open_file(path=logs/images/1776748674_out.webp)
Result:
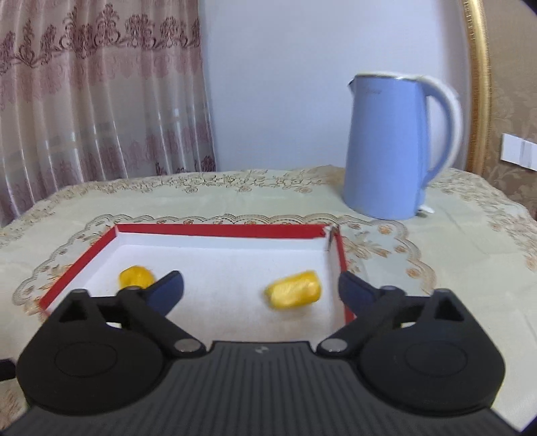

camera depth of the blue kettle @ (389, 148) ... 13.1 inches
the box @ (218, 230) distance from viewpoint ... 12.6 inches
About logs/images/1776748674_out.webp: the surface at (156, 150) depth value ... 44.9 inches
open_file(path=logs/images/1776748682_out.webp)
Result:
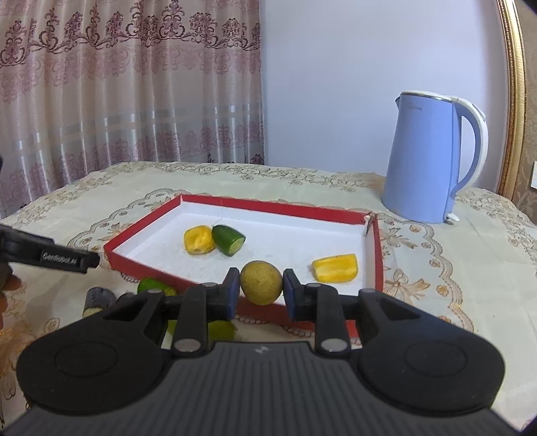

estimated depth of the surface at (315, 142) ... 49.7 inches
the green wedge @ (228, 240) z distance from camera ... 11.7 inches
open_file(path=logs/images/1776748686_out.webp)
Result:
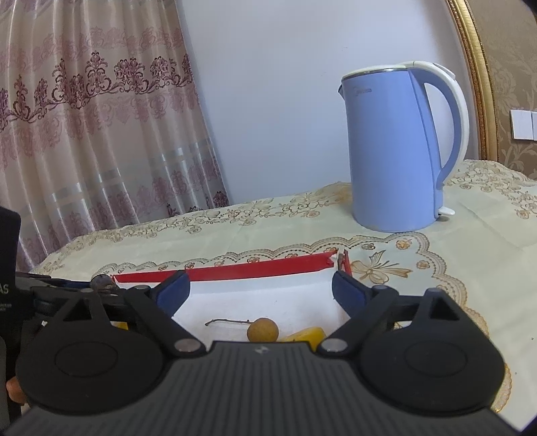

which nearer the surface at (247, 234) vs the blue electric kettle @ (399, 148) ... the blue electric kettle @ (399, 148)
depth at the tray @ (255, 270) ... 10.8 inches
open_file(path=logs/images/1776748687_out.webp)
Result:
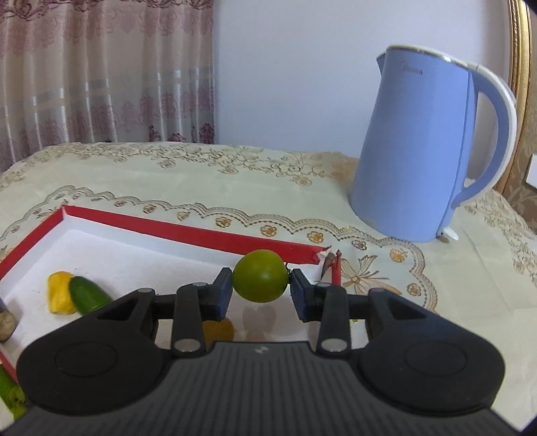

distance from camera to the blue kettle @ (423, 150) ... 9.0 inches
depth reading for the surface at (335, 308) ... 3.0 inches
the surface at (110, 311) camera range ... 2.7 inches
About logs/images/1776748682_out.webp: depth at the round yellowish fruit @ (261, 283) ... 5.1 inches
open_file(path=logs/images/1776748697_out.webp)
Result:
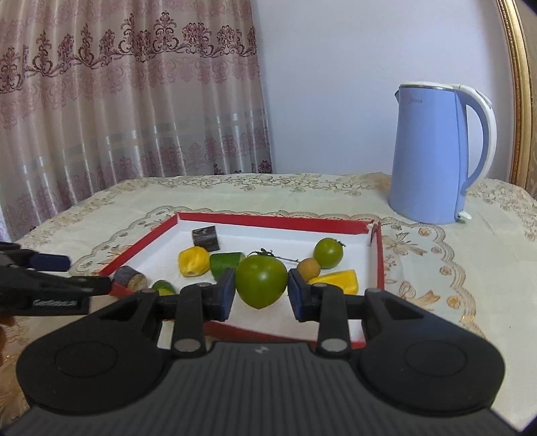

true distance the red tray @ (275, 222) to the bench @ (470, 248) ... 11.9 inches
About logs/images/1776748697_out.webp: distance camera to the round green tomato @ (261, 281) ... 5.2 inches
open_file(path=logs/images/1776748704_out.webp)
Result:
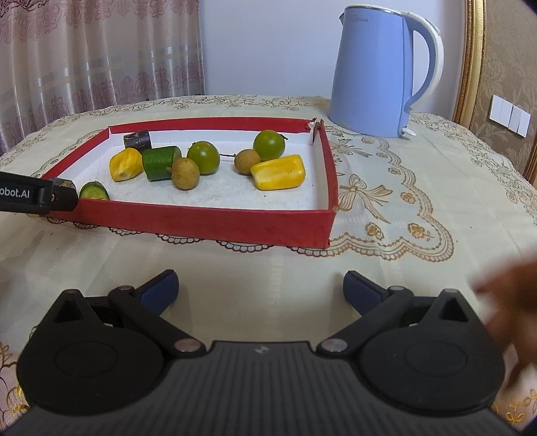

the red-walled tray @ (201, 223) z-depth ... 6.7 inches
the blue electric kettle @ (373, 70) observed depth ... 12.8 inches
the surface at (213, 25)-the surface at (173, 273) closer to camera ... the surface at (173, 273)
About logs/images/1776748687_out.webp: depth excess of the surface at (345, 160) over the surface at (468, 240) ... 8.2 inches
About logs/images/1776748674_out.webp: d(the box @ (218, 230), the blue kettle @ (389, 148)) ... 10.8 inches
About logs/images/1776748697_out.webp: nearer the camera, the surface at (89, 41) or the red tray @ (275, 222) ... the red tray @ (275, 222)
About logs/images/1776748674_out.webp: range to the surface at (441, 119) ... 26.6 inches
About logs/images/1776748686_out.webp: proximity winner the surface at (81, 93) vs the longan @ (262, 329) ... the longan @ (262, 329)
